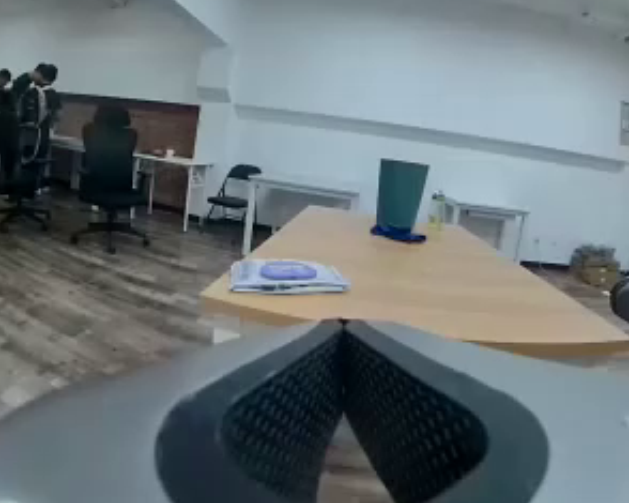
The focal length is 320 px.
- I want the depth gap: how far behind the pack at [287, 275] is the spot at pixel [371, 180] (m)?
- 2.92 metres
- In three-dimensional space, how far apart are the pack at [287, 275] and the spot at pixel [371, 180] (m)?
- 3.11 metres
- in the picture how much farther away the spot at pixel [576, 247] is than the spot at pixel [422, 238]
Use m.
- 2.20 metres
